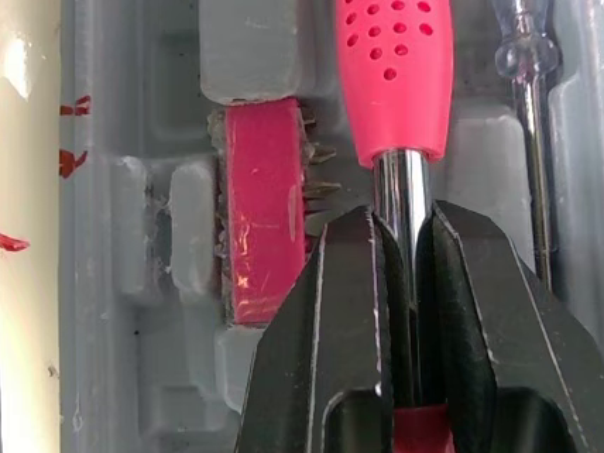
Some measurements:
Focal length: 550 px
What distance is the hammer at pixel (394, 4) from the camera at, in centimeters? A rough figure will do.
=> The camera is 9 centimeters from the hammer at pixel (394, 4).
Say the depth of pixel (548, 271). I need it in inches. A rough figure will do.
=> Its depth is about 4 inches.
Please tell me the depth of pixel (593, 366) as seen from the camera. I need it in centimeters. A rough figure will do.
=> I'd say 6 centimeters.
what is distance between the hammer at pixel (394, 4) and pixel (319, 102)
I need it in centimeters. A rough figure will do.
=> Straight line: 3 centimeters.
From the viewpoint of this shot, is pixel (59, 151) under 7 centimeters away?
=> no
